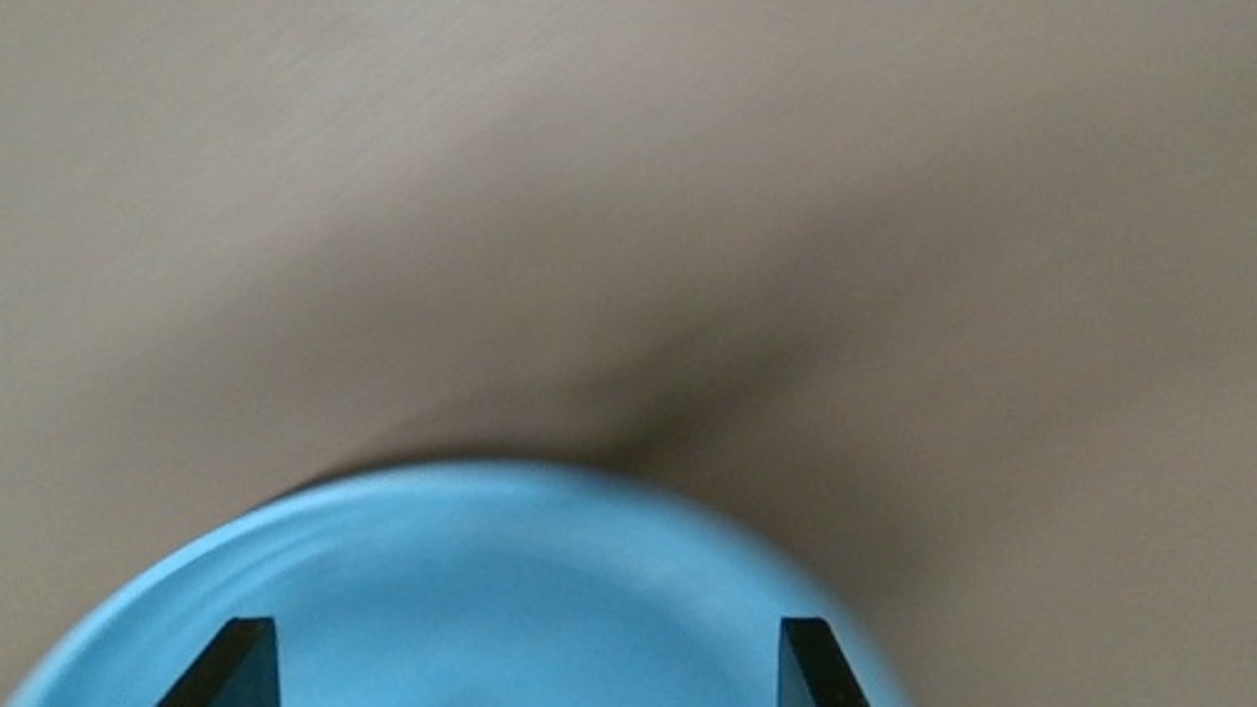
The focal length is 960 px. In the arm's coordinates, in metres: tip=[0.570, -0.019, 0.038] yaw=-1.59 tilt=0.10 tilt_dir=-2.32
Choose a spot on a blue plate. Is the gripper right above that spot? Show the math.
Blue plate: pixel (564, 618)
Going straight down, the gripper lands at: (527, 552)
Gap right in the picture ≈ 0.007 m
Gap up in the picture ≈ -0.016 m
Picture right, in the arm's axes = (cos(yaw), sin(yaw)) = (cos(-1.59), sin(-1.59)) = (-0.019, -1.000)
Picture up, in the arm's axes = (-sin(yaw), cos(yaw)) = (1.000, -0.019)
Move = gap right * picture right + gap up * picture up = 0.007 * (-0.019, -1.000) + (-0.016) * (1.000, -0.019) = (-0.016, -0.007) m
Target = tip + move = (0.570, -0.019) + (-0.016, -0.007) = (0.554, -0.026) m
Length of the move = sqrt((-0.016)^2 + (-0.007)^2) = 0.017 m
Lined up (within 0.02 m)? 0.017 < 0.02, so yes
